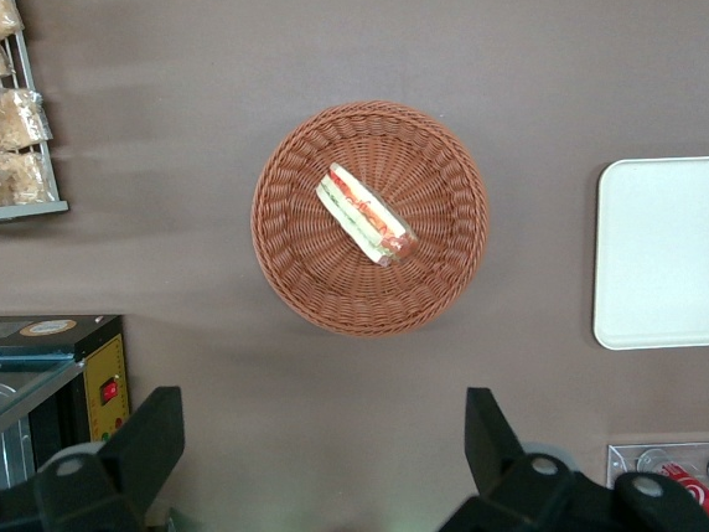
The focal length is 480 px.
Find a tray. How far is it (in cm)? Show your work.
Location: (676, 270)
Edges: (675, 159), (675, 346)
Span in pixels = 346 - 159 = 187 px
Actual span ≈ 25.4 cm
Distance = focal length * actual span / span in pixels = 480 * 25.4 / 187 = 65.2 cm
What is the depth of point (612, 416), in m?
0.674
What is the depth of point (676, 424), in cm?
67.8
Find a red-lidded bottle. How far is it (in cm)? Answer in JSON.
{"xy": [653, 460], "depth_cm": 69.2}
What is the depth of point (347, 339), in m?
0.645
